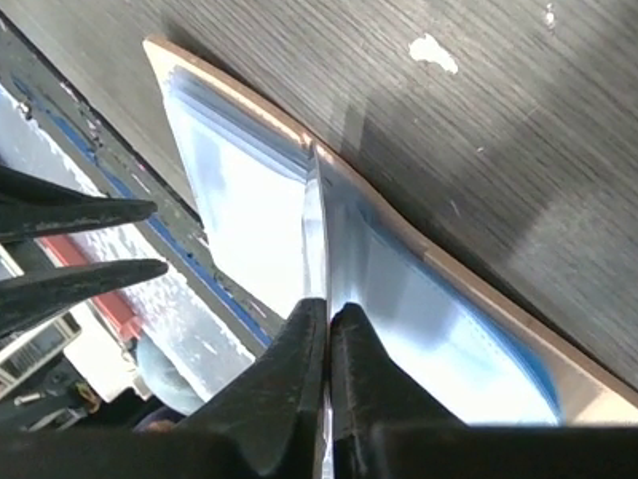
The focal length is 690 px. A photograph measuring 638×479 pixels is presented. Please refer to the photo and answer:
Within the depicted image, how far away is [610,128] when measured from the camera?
9.7 centimetres

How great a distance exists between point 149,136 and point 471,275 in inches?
6.97

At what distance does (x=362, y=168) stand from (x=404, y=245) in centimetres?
2.1

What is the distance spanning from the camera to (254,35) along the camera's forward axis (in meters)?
0.160

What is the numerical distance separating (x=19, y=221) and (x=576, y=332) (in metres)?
0.174

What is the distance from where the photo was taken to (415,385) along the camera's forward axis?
9.2 centimetres

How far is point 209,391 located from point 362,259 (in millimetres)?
598

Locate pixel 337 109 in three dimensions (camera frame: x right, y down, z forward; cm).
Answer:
(0.4, -2.9, 15.3)

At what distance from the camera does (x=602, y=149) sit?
0.100 m

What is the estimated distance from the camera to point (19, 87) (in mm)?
409

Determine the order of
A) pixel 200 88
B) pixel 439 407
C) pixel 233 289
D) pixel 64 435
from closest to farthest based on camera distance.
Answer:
1. pixel 64 435
2. pixel 439 407
3. pixel 200 88
4. pixel 233 289

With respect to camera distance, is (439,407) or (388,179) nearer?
(439,407)

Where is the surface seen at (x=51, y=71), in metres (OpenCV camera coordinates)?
(-0.132, -0.083, 0.343)

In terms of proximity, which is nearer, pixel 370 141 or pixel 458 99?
pixel 458 99

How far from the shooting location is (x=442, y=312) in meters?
0.157

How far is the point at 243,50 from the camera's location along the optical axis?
0.554 feet

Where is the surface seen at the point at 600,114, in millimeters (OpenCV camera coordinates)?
(40, -18, 97)

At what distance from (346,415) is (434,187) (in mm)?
72

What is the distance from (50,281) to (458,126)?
0.160 m

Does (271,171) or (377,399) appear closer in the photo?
(377,399)

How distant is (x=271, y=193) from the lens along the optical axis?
0.622ft

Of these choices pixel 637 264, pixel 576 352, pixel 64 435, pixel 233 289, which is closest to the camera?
pixel 64 435

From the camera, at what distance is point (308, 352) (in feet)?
0.350
